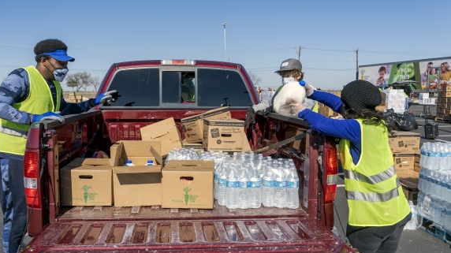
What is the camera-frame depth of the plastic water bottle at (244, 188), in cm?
330.1
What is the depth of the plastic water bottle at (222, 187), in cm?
339.1
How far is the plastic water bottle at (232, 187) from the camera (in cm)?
330.5
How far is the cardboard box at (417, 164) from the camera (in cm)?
693.8
